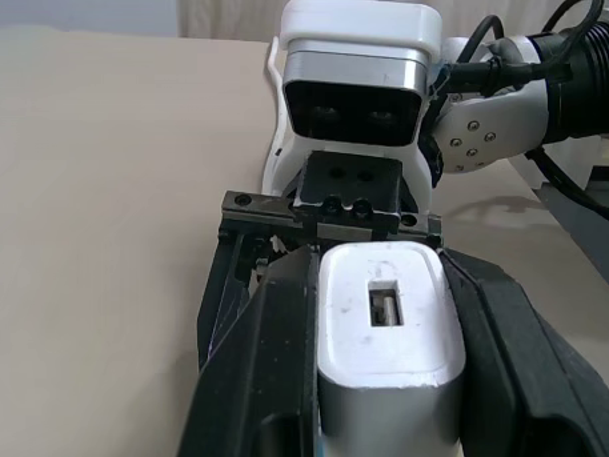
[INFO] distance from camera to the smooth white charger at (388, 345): 3 inches
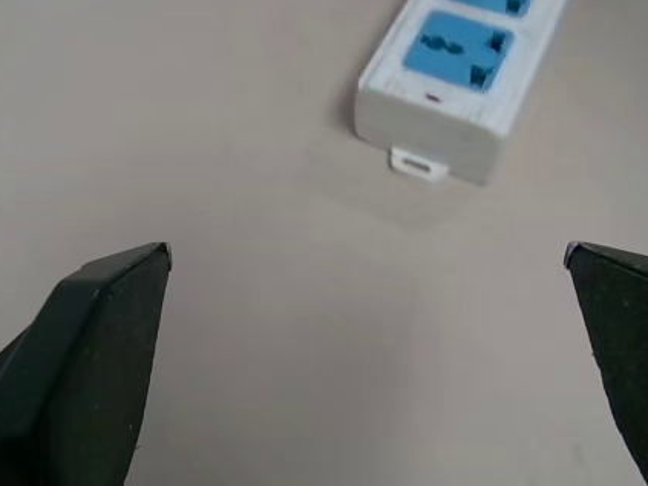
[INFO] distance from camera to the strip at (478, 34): 9 inches
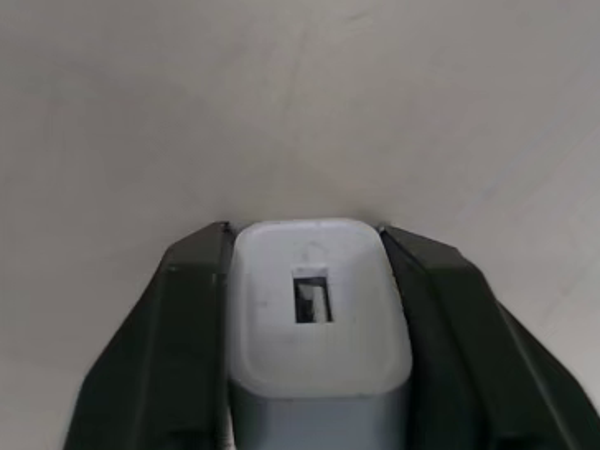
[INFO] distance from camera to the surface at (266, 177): 4 inches
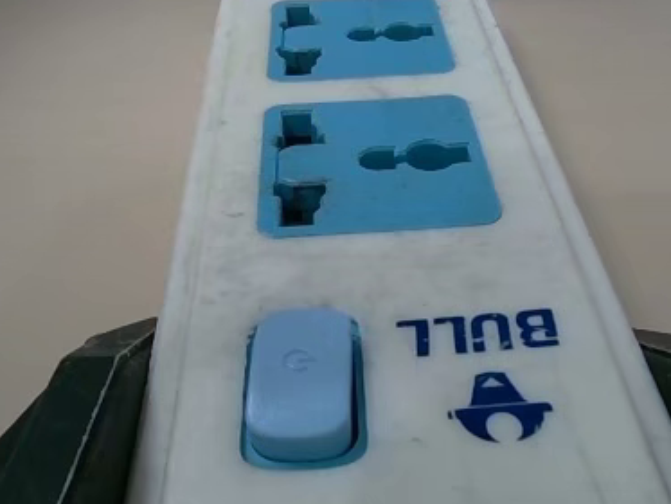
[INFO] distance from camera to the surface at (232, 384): 3 inches
